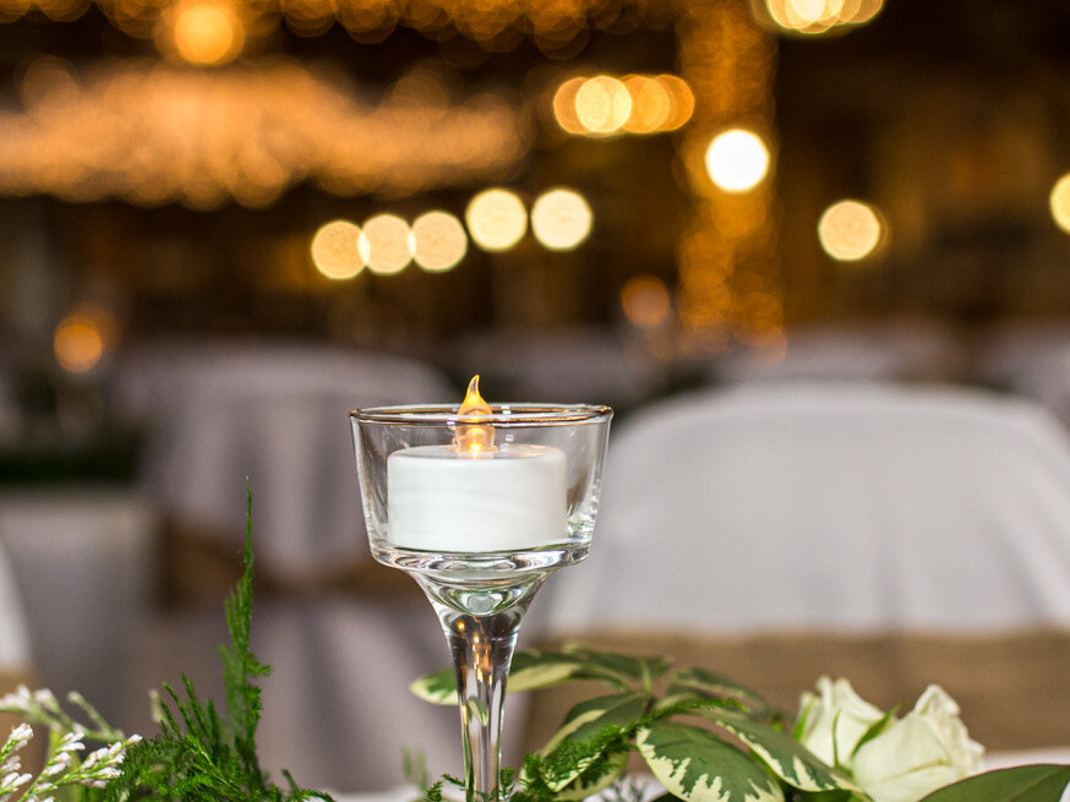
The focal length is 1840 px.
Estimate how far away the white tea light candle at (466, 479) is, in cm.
56.5
